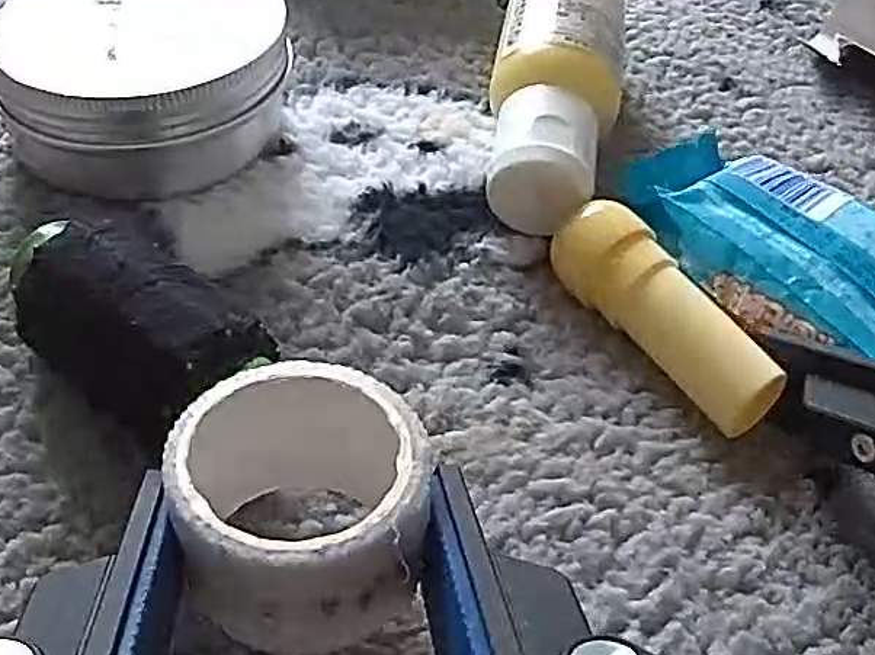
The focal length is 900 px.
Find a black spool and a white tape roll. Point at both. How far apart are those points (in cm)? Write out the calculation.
Black spool: at (135, 317), depth: about 13.7 cm
White tape roll: at (295, 498), depth: about 13.3 cm
Gap in the image plane: about 3.7 cm
Depth gap = 13.7 - 13.3 = 0.4 cm
Straight-line distance = sqrt(gap in the image plane^2 + depth gap^2) = sqrt(3.7^2 + 0.4^2) = 3.7 cm
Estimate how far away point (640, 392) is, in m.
0.159
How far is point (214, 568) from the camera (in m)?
0.101
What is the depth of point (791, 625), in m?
0.121
